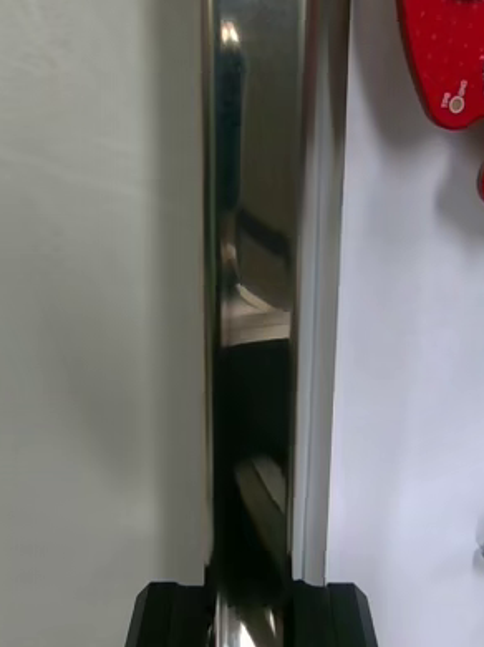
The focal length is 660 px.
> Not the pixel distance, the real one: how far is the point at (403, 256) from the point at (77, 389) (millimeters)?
63
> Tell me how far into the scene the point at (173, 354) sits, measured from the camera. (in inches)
4.6
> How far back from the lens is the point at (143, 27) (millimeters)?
96
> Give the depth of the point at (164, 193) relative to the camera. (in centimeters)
10.6
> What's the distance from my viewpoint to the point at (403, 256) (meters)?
0.118
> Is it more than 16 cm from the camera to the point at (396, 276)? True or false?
false
